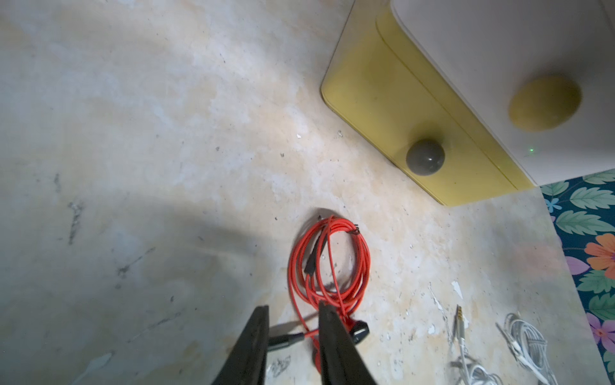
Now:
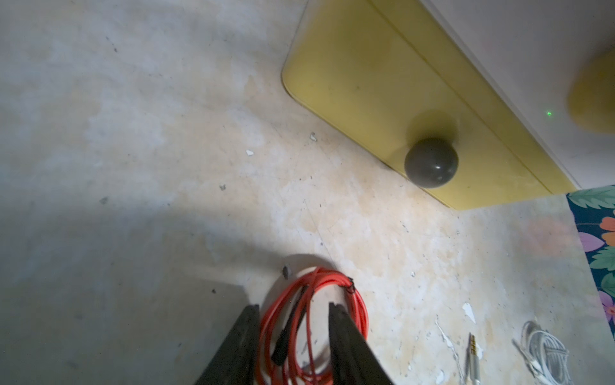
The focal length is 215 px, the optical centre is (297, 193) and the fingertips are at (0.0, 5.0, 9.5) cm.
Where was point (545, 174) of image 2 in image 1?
[508, 171]
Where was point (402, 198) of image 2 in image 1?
[404, 189]
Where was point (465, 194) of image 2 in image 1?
[453, 190]
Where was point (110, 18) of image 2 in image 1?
[221, 42]
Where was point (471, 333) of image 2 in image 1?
[459, 305]
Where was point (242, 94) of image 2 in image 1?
[295, 98]
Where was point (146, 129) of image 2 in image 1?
[240, 111]
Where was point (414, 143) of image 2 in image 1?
[414, 143]
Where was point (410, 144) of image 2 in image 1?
[410, 143]
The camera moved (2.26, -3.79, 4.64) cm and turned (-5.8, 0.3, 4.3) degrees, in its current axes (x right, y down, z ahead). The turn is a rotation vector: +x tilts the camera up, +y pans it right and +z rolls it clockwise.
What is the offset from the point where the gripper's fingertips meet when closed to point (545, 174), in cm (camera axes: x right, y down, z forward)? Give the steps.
Match in image 1: (508, 171)
Lens distortion: small
Corrected for the turn = (508, 171) rotated by (5.8, -0.3, -4.3) degrees = (507, 133)
Shift in y = 133 - 174 = -41 px
Pixels from centre = 133 - 193 = -60 px
Depth = (focal length * move down - pixels from centre * move ahead) / shift = (215 * (-3.79) - (-60) * 4.64) / (-41) = (-814.85 - (-278.4)) / (-41) = -536.45 / (-41) = 13.1 cm
Right of the camera = (x - centre x) * depth / focal length = (545 - 297) * 13.1 / 215 = 15.1 cm
Down from the camera = (y - centre y) * depth / focal length = (174 - 193) * 13.1 / 215 = -1.2 cm
Offset = (right, down, depth) - fingertips = (15.1, -1.2, 13.1) - (0.0, 5.0, 9.5) = (15.1, -6.2, 3.6) cm
If I closed now, would that point be between the fingertips? no
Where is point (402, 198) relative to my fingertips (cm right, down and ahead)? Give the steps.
Match in image 1: (404, 189)
Lens distortion: small
Corrected for the turn = (404, 189) rotated by (5.8, -0.3, -4.3) degrees = (402, 159)
Shift in y = 159 - 198 = -39 px
Pixels from centre = 159 - 193 = -34 px
Depth = (focal length * move down - pixels from centre * move ahead) / shift = (215 * (-3.79) - (-34) * 4.64) / (-39) = (-814.85 - (-157.76)) / (-39) = -657.09 / (-39) = 16.8 cm
Right of the camera = (x - centre x) * depth / focal length = (402 - 297) * 16.8 / 215 = 8.2 cm
Down from the camera = (y - centre y) * depth / focal length = (198 - 193) * 16.8 / 215 = 0.4 cm
Offset = (right, down, depth) - fingertips = (8.2, 0.4, 16.8) - (0.0, 5.0, 9.5) = (8.2, -4.6, 7.3) cm
If I closed now, would that point be between the fingertips? no
